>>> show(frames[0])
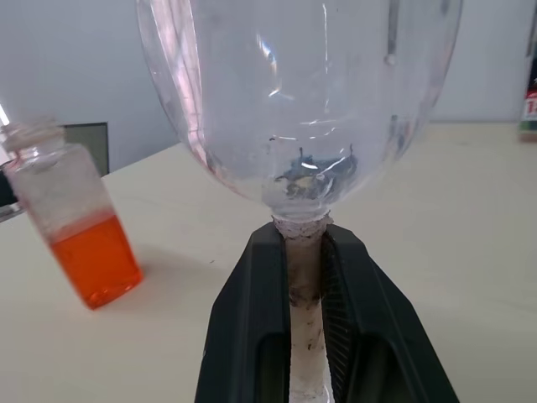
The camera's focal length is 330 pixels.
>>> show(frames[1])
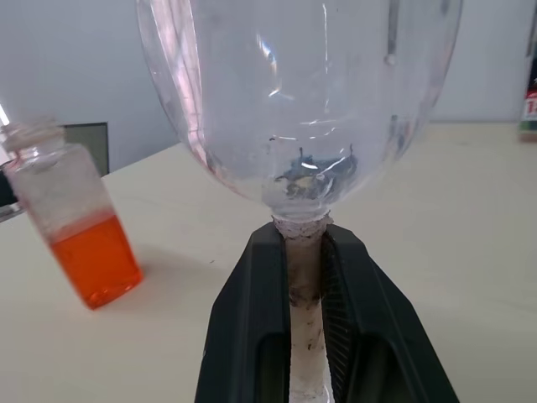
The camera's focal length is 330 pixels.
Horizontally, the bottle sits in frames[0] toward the left.
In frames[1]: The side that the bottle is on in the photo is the left.
